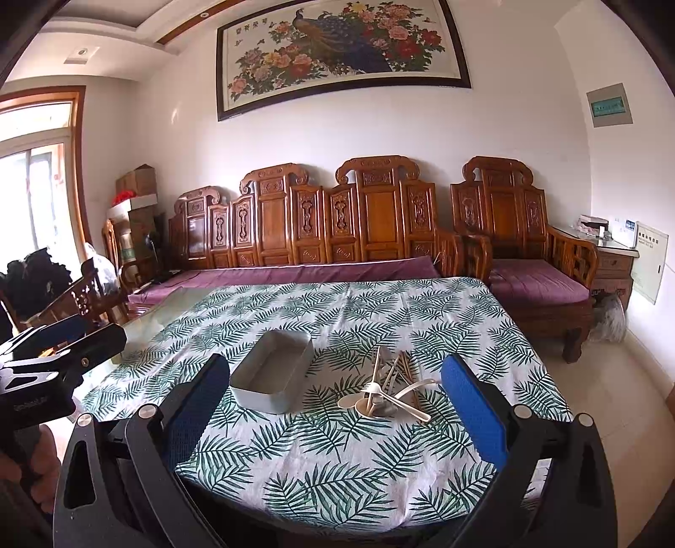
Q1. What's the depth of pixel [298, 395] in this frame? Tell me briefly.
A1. 471 millimetres or so.

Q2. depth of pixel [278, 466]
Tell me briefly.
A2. Looks like 319 millimetres.

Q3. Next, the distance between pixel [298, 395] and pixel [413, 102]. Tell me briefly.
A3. ~1697 millimetres

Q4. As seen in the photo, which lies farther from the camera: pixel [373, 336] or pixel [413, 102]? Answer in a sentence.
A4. Pixel [413, 102] is farther.

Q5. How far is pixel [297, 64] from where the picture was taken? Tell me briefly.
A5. Roughly 1298 millimetres.

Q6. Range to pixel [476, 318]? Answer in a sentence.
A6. The depth is 644 millimetres.

